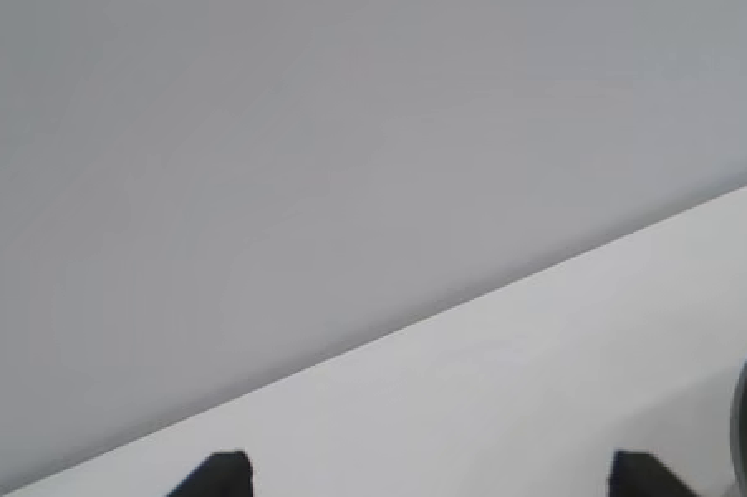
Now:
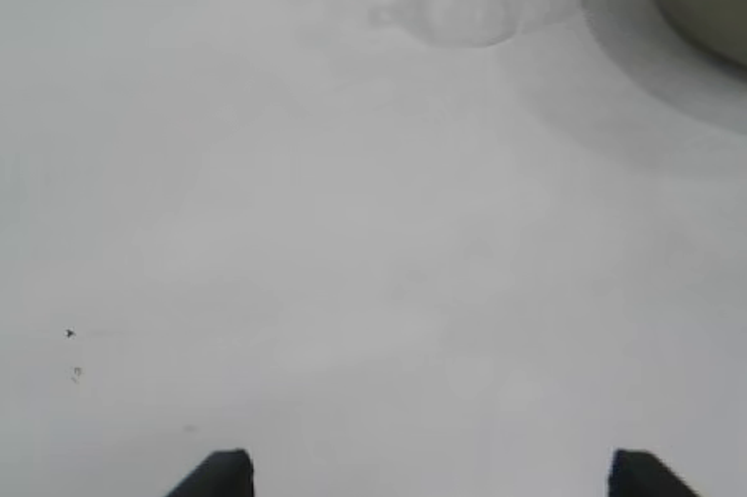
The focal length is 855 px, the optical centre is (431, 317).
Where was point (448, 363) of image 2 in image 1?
out of view
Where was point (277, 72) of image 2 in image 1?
out of view
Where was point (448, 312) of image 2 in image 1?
out of view
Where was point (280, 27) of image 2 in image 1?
out of view
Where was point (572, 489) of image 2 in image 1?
out of view
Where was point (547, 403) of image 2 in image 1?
out of view
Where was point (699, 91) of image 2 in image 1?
out of view
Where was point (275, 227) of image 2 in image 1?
out of view
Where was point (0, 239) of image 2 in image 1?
out of view
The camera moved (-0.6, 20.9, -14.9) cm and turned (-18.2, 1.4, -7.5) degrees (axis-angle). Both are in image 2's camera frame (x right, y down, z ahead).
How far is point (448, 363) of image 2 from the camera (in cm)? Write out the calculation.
In image 1: out of view, so can't triangulate
Depth ≈ 34.4 cm
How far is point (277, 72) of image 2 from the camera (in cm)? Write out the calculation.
In image 1: out of view, so can't triangulate
Depth ≈ 42.3 cm
